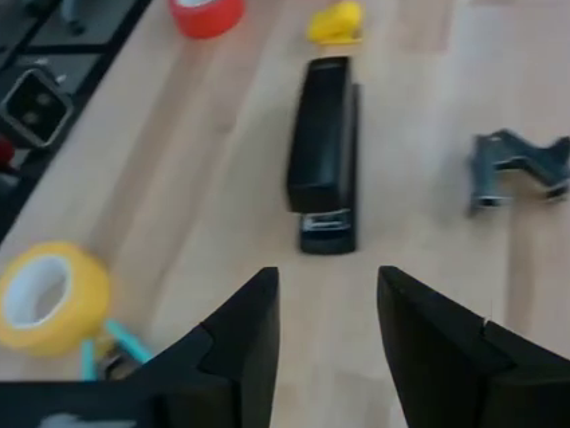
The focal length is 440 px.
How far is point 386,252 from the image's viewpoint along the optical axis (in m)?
0.229

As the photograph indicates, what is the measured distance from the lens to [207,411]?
4.7 cm

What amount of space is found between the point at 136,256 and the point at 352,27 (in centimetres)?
21.4

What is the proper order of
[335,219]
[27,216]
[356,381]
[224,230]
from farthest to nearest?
[27,216]
[224,230]
[335,219]
[356,381]

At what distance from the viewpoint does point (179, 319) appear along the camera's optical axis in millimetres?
241

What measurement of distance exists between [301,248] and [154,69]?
0.721 feet

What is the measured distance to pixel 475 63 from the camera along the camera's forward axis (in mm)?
279

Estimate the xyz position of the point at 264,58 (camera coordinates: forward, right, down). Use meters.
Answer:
(0.334, -0.015, -0.119)

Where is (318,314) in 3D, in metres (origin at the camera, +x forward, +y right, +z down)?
(0.222, 0.017, 0.051)

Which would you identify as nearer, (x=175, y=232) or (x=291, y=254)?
(x=291, y=254)

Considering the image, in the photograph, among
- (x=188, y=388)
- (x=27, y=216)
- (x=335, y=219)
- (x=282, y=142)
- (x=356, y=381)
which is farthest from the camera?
(x=27, y=216)

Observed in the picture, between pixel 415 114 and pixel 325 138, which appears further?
pixel 415 114

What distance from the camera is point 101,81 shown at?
37.4 centimetres

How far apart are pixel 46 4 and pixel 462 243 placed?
2.607 metres

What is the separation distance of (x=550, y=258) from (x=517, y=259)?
0.015 m

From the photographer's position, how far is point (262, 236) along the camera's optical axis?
255 mm

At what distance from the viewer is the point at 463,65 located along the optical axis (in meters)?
0.281

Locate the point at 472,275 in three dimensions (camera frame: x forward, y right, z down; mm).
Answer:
(212, 92, 30)

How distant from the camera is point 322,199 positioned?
20.3 centimetres

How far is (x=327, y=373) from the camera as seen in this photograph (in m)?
0.207

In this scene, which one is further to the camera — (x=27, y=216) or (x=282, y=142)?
(x=27, y=216)

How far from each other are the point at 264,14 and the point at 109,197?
196mm

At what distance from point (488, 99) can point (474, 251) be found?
4.06 inches
